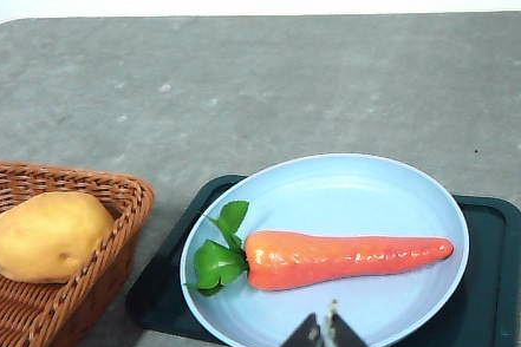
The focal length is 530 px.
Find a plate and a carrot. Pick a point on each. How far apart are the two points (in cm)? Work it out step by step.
Plate: at (330, 194), depth ≈ 43.2 cm
Carrot: at (278, 259), depth ≈ 34.7 cm
Gap in the image plane ≈ 5.9 cm
Depth gap = 43.2 - 34.7 = 8.5 cm
Total distance = sqrt(gap in the image plane^2 + depth gap^2) = sqrt(5.9^2 + 8.5^2) = 10.3 cm
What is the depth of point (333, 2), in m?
0.718
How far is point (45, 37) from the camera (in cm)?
81.3
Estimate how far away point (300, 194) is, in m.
0.435
